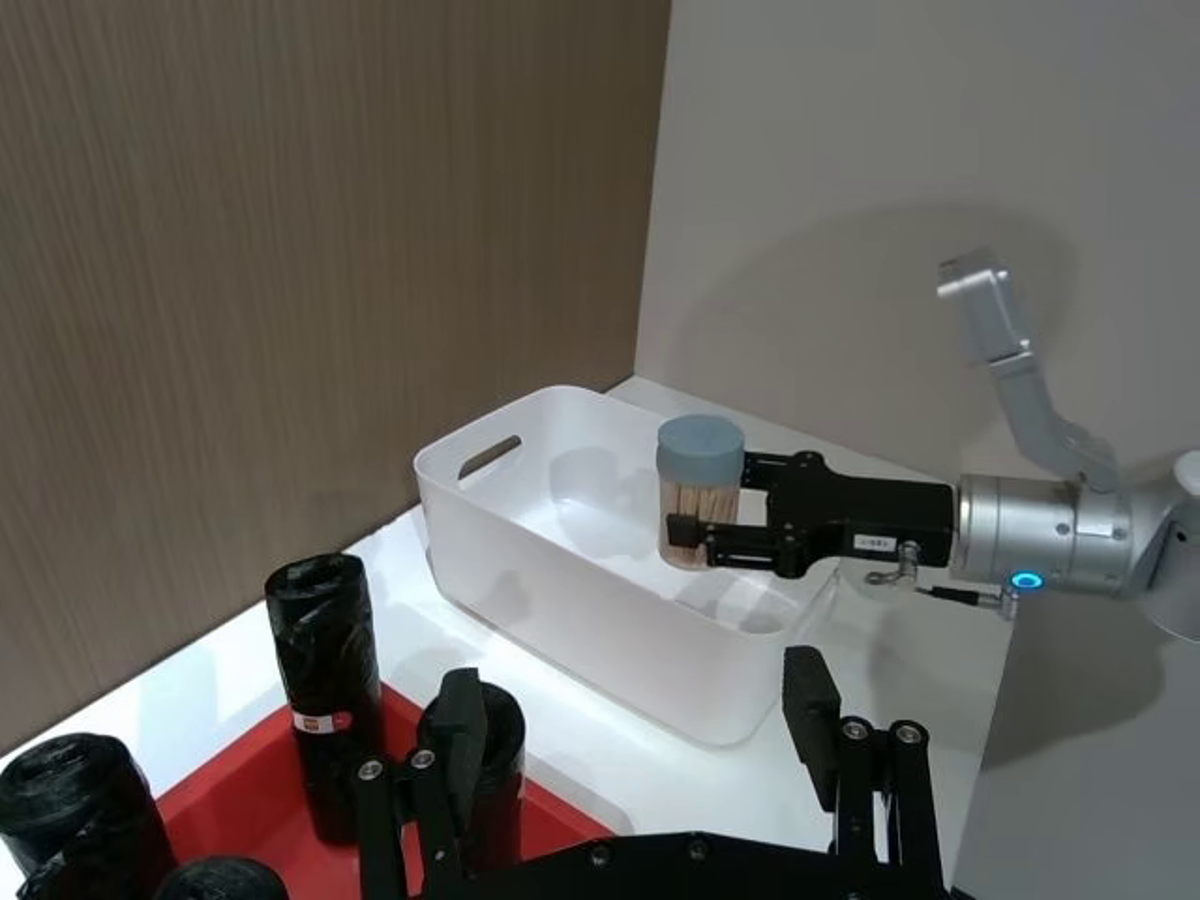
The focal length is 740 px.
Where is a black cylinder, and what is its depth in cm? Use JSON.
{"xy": [319, 599], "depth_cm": 34.1}
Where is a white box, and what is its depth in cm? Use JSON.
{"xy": [559, 501], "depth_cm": 69.8}
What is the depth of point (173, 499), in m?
0.48
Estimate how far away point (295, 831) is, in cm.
40.3
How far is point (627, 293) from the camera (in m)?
0.89
